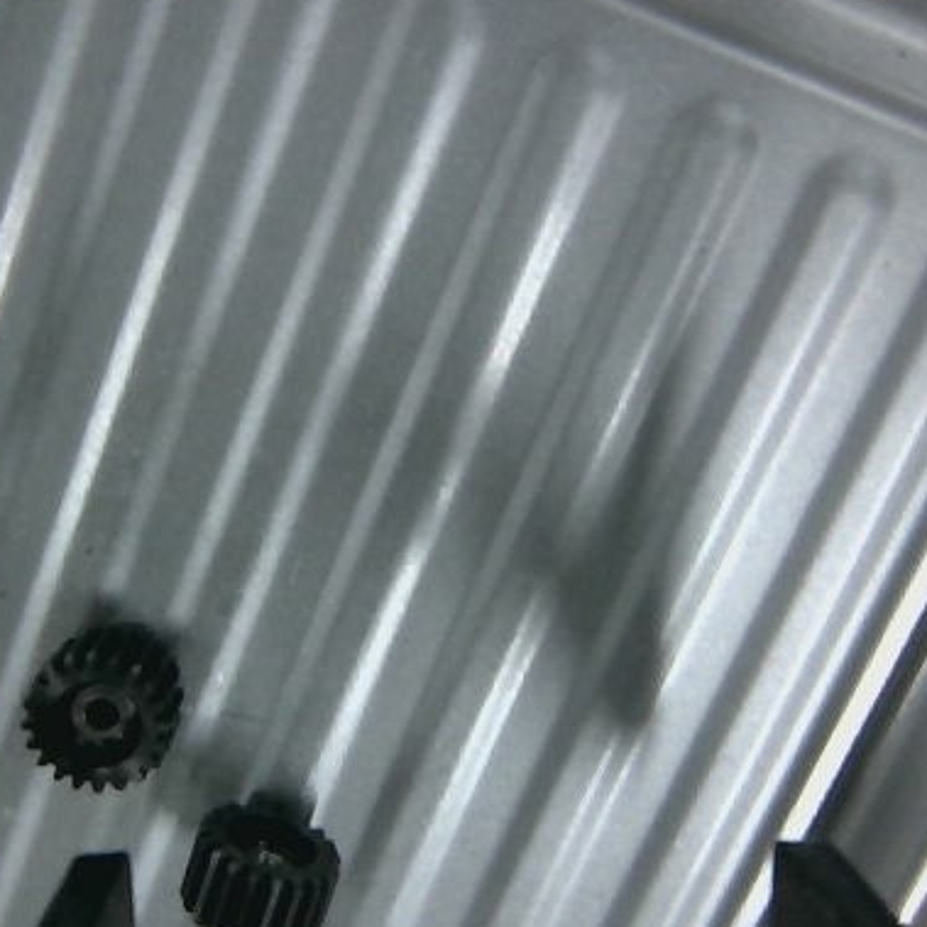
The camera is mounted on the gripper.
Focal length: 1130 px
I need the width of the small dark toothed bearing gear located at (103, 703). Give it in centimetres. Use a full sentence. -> The width across the small dark toothed bearing gear located at (103, 703) works out to 2.1 cm.
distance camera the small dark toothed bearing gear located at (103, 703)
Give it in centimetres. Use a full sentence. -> The z-distance from the camera to the small dark toothed bearing gear located at (103, 703) is 15.9 cm.
